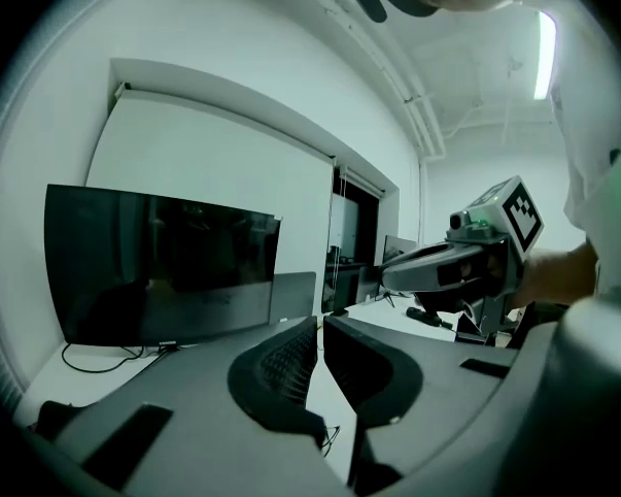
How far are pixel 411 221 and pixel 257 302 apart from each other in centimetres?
225.0

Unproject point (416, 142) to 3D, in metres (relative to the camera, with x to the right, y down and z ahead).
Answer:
(1.788, -1.798, 1.977)

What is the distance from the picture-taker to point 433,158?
209.2 cm

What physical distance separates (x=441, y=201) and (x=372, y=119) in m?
2.13

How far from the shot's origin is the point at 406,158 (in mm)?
1753

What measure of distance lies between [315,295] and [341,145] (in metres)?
1.05

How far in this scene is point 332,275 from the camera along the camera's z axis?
4.339ft

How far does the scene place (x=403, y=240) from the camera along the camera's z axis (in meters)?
1.06

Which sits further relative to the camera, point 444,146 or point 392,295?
point 444,146

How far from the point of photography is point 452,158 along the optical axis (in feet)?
6.35

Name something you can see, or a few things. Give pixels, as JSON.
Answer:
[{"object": "glasses", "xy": [328, 433]}]

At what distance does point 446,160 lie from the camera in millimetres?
2030

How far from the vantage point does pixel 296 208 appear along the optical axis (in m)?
0.89

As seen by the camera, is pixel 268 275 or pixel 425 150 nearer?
pixel 268 275

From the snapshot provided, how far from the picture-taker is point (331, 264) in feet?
4.38

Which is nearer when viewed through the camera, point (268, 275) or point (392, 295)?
point (268, 275)

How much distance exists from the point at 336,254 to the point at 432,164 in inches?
109.66

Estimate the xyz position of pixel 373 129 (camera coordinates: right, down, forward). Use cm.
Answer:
(56.1, -108.5, 112.8)
